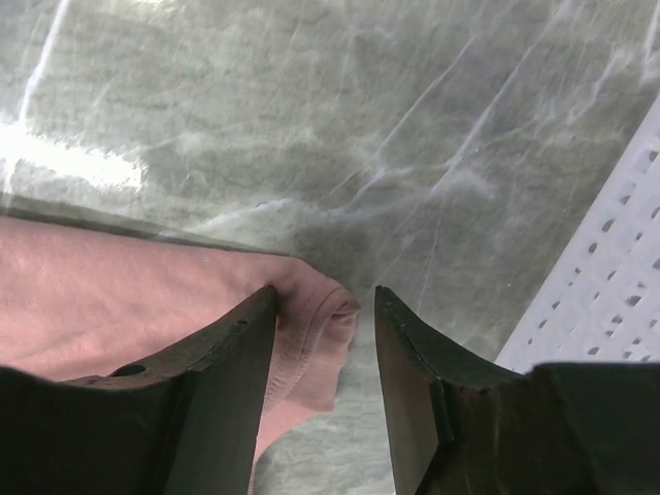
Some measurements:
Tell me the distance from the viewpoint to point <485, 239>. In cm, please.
15.4 centimeters.
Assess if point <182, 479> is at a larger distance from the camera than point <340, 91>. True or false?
False.
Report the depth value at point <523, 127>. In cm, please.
13.4 centimeters.
